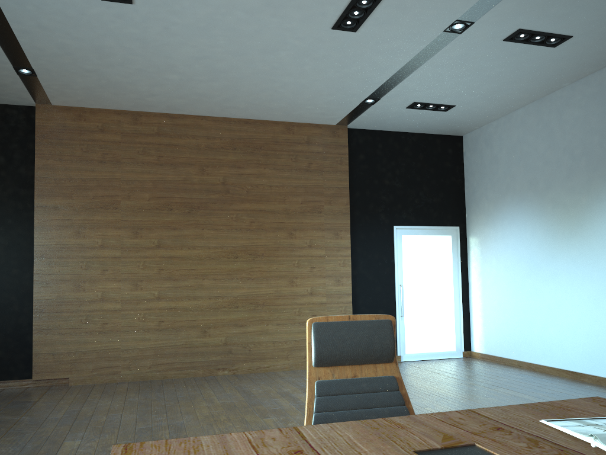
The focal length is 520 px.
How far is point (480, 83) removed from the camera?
6.54 meters

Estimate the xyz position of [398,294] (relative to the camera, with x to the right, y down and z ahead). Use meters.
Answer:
(1.53, 0.69, 8.37)

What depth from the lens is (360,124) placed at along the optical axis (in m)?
8.13

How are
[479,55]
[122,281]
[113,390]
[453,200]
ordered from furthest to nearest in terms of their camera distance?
[453,200], [122,281], [113,390], [479,55]

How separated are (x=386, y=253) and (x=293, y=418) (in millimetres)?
4027

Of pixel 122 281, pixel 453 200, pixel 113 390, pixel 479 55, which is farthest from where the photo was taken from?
pixel 453 200

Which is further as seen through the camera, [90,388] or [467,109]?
[467,109]

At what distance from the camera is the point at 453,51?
563 centimetres

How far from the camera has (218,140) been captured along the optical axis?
25.0 ft

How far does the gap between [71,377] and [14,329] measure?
962mm

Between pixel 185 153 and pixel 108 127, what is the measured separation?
42.5 inches

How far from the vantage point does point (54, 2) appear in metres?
4.50

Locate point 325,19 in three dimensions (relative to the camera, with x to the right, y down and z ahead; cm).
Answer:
(21, -216, 488)

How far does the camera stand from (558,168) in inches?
269

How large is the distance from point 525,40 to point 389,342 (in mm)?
4521

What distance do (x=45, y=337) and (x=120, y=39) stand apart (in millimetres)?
3907

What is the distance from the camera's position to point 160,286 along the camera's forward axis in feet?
23.8

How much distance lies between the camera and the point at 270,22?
493cm

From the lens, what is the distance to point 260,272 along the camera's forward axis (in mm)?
7664

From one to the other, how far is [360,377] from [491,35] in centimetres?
441

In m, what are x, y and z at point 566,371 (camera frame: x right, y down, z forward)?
(3.35, 1.53, 6.67)

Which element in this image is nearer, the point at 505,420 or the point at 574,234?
the point at 505,420

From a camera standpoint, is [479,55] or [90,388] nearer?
[479,55]
